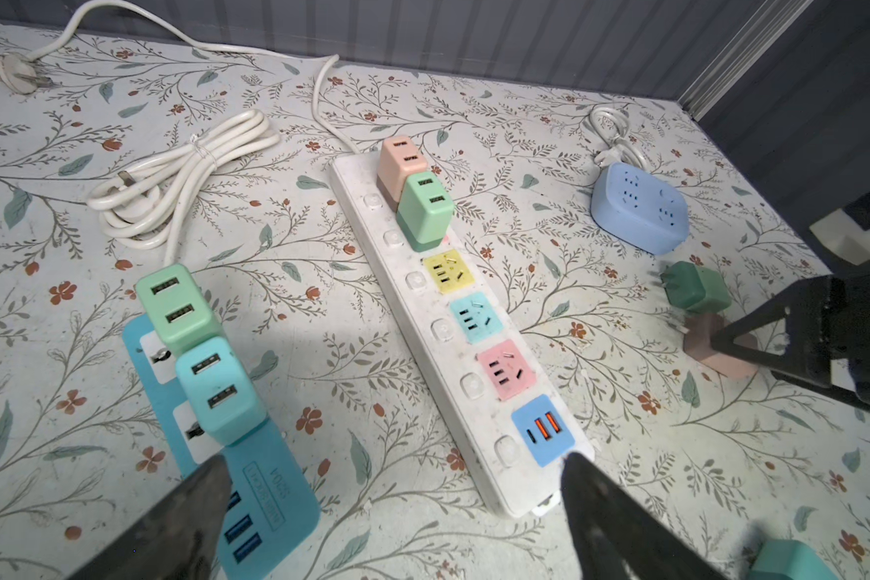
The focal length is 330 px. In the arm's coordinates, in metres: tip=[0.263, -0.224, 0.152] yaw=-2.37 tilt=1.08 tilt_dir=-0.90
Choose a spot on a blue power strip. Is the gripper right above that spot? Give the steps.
Blue power strip: pixel (273, 512)
Going straight down, the gripper lands at: (349, 505)
Gap right in the image ≈ -0.042 m
Gap up in the image ≈ -0.005 m
Image right, in the arm's axes = (cos(yaw), sin(yaw)) = (cos(-2.37), sin(-2.37)) = (-0.717, -0.697)
Image up, in the arm's axes = (-sin(yaw), cos(yaw)) = (0.697, -0.717)
Move = gap right × image right + gap up × image up = -0.042 × (-0.717, -0.697) + (-0.005) × (0.697, -0.717) = (0.027, 0.033) m
Goal = tip + move = (0.263, -0.224) + (0.027, 0.033) = (0.290, -0.191) m
Length of the move = √(0.027² + 0.033²) = 0.043 m
Lined up (within 0.02 m)? 0.043 ≥ 0.02, so no
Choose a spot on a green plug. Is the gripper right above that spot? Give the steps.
Green plug: pixel (425, 209)
Going straight down, the gripper lands at: (349, 505)
Gap right in the image ≈ 0.038 m
Gap up in the image ≈ 0.168 m
Image right, in the arm's axes = (cos(yaw), sin(yaw)) = (cos(-2.37), sin(-2.37)) = (-0.717, -0.697)
Image up, in the arm's axes = (-sin(yaw), cos(yaw)) = (0.697, -0.717)
Move = gap right × image right + gap up × image up = 0.038 × (-0.717, -0.697) + 0.168 × (0.697, -0.717) = (0.090, -0.147) m
Goal = tip + move = (0.263, -0.224) + (0.090, -0.147) = (0.353, -0.371) m
Length of the move = √(0.090² + (-0.147)²) = 0.172 m
Lined up (within 0.02 m)? 0.172 ≥ 0.02, so no
